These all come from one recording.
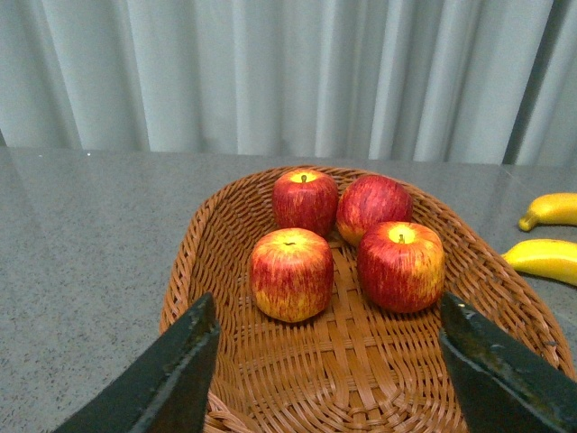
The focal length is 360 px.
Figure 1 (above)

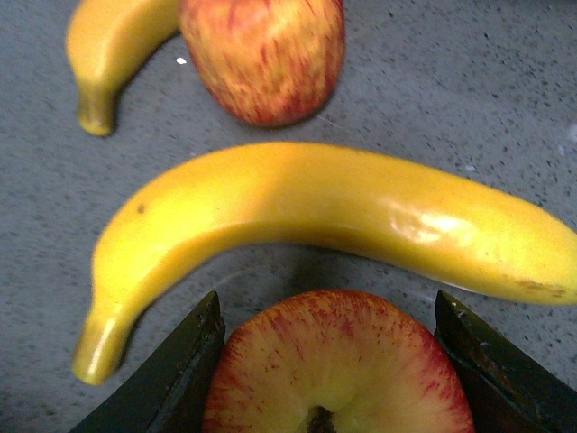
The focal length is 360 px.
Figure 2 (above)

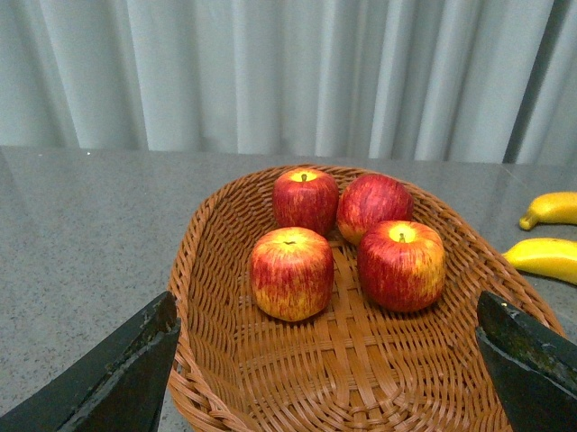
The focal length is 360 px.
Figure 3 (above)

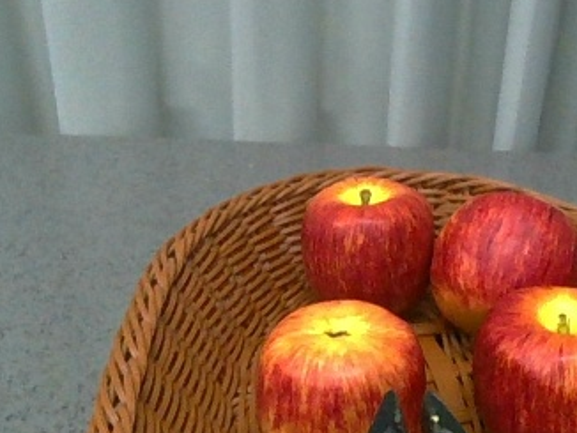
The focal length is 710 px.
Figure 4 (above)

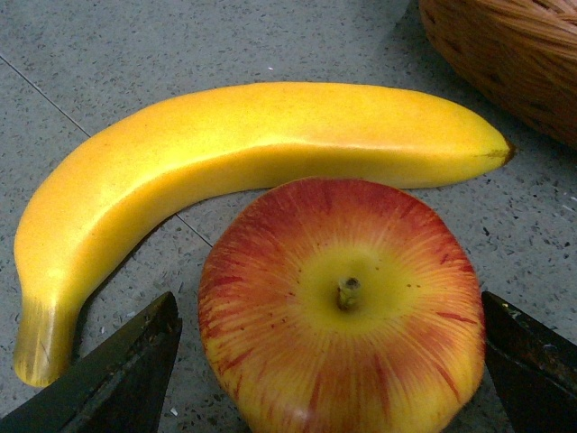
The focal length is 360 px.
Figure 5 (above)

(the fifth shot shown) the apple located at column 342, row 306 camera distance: 0.075 m
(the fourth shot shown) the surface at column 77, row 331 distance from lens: 0.388 m
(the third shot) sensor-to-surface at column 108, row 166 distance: 0.592 m
